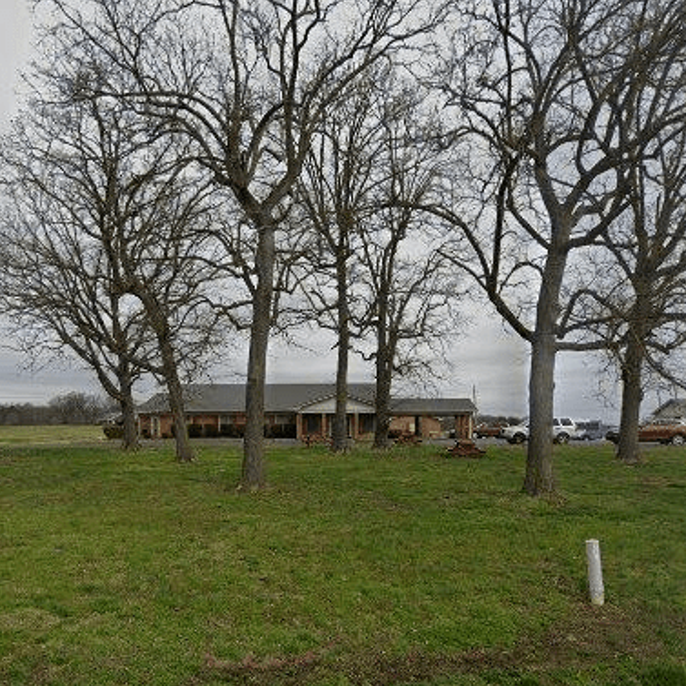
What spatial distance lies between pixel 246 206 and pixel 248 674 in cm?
1034

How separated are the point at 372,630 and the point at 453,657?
91 cm

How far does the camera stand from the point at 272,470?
1671 centimetres

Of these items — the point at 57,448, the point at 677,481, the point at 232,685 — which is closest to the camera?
the point at 232,685

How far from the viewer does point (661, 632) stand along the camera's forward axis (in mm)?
5958

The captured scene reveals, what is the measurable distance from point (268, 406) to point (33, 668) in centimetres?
4510

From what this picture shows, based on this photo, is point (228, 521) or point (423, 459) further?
point (423, 459)

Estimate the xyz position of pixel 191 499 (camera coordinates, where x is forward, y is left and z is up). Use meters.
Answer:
(11.91, 3.20, -3.33)

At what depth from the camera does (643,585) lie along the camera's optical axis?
7.18 metres

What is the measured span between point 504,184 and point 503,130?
1.07 meters

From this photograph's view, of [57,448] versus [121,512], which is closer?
[121,512]

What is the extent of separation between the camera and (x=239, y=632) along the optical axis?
224 inches

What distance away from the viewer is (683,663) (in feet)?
17.5

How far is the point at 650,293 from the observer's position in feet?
37.8

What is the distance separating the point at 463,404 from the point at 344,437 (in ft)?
100

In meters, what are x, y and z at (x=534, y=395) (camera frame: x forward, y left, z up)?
(12.78, -4.01, -1.21)

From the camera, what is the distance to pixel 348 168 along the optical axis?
20357 mm

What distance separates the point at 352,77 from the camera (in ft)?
44.1

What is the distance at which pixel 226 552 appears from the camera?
26.9 feet

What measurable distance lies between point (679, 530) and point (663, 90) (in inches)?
305

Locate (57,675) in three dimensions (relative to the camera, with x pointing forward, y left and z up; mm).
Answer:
(4679, 2524, -2936)

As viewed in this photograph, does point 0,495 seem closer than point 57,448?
Yes

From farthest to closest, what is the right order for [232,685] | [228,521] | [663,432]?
1. [663,432]
2. [228,521]
3. [232,685]
